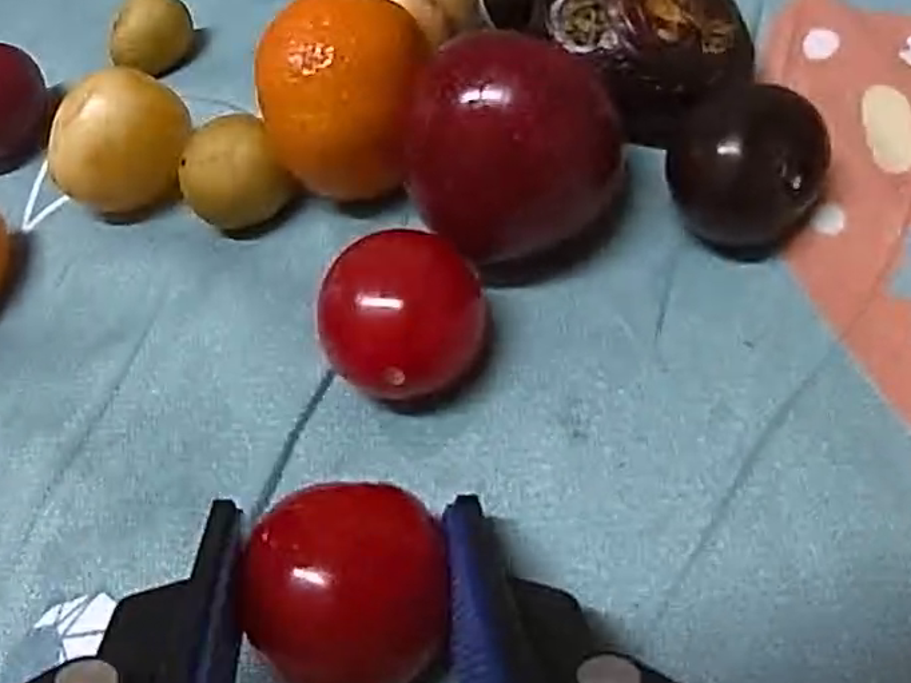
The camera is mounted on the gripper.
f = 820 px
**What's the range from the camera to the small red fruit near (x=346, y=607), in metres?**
About 0.103 m.

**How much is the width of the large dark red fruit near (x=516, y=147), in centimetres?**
About 3.9 cm.

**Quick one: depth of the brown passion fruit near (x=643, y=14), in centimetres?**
About 14.4 cm.

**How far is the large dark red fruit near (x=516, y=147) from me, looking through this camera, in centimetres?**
About 13.0 cm.

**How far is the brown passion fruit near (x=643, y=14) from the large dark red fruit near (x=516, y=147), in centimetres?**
About 4.5 cm.

